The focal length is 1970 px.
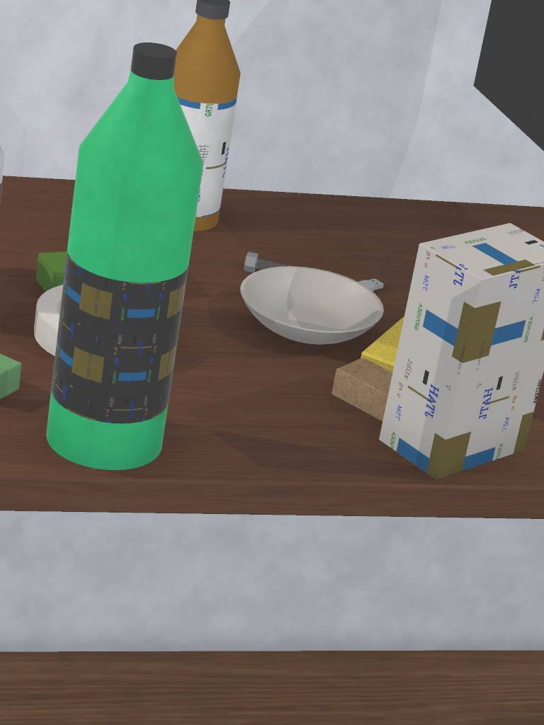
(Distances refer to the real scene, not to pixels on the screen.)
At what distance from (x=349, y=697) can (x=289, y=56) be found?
0.793 m

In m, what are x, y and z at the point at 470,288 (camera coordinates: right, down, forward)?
(0.146, -0.054, 1.442)

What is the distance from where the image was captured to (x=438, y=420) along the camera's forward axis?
149.6 centimetres

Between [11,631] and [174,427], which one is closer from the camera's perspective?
[174,427]

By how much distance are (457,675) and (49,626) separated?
51.1 centimetres

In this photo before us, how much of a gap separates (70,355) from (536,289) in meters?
0.354

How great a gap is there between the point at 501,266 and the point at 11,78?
725 millimetres

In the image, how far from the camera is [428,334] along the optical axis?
1.485 meters

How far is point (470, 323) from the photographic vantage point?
1.449 m

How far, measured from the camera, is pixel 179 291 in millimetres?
1411

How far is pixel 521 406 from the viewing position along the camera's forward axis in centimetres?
154.2

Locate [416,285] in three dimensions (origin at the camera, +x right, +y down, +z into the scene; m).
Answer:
(0.109, -0.058, 1.485)

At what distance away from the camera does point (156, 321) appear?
1.404 m

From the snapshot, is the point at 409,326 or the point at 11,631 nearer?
the point at 409,326

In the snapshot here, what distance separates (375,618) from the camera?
2434mm

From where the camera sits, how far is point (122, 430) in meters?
1.437

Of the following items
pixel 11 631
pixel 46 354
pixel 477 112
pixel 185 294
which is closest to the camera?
pixel 46 354

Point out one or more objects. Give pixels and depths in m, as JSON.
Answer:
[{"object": "bolt", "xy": [258, 263], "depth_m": 1.788}, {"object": "bottle", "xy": [125, 272], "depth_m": 1.376}]
